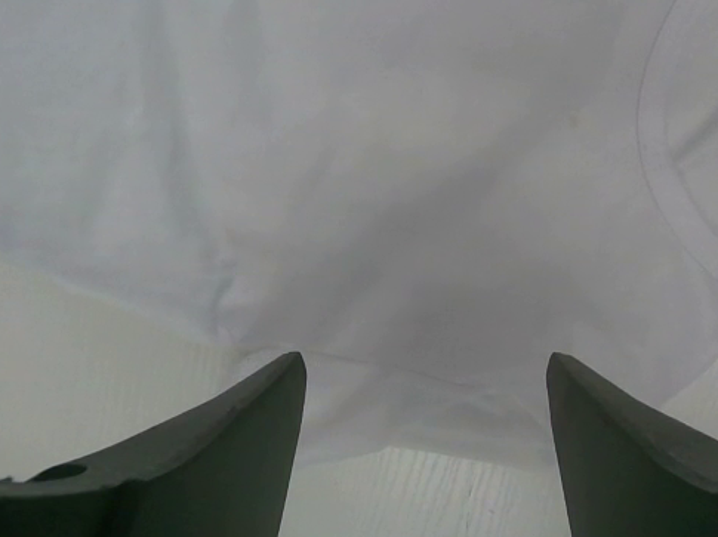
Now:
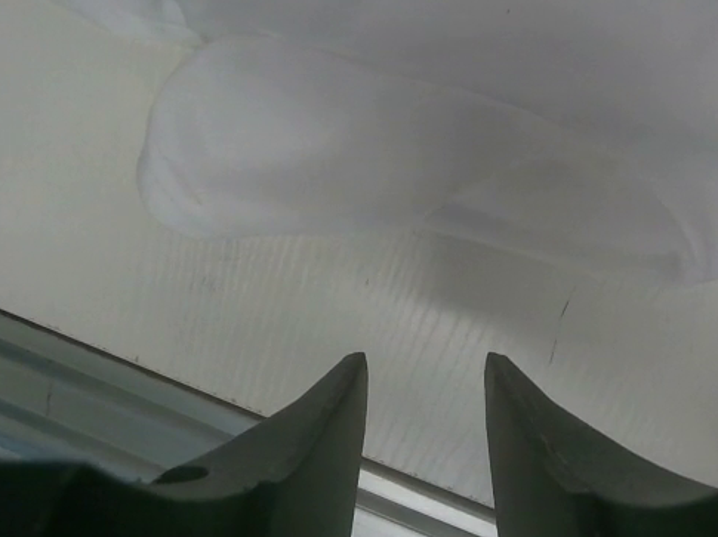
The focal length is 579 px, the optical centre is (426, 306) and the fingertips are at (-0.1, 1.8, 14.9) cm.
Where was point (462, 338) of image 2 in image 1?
[437, 528]
